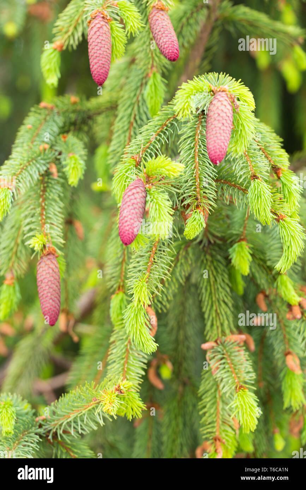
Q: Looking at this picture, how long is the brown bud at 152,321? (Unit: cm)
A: It's 2.7cm long.
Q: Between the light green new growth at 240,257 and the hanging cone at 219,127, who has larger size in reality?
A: The hanging cone is larger.
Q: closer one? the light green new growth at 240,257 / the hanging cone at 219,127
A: The hanging cone is the nearer one.
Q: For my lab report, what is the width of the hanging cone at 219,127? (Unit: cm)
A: It's about 1.9cm across.
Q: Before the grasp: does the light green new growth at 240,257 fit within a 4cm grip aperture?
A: yes
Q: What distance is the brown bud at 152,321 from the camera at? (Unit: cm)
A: Maybe 52.7cm.
